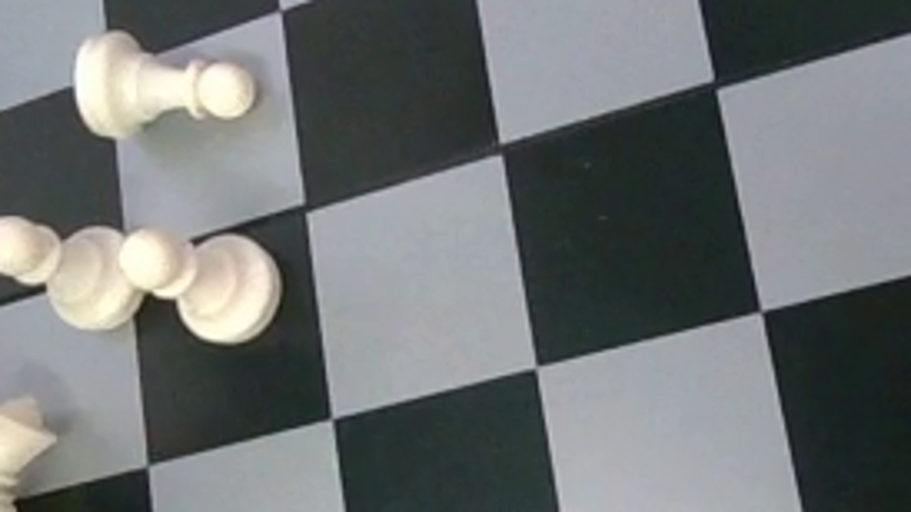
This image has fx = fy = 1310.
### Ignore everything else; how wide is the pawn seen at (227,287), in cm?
Roughly 1.3 centimetres.

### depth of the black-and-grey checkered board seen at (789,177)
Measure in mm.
Roughly 171 millimetres.

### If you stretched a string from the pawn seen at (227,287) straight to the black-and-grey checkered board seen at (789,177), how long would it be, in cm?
Roughly 8.0 centimetres.

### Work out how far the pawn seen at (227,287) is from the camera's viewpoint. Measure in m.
Roughly 0.184 metres.

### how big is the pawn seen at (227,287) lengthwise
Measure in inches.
Roughly 0.8 inches.

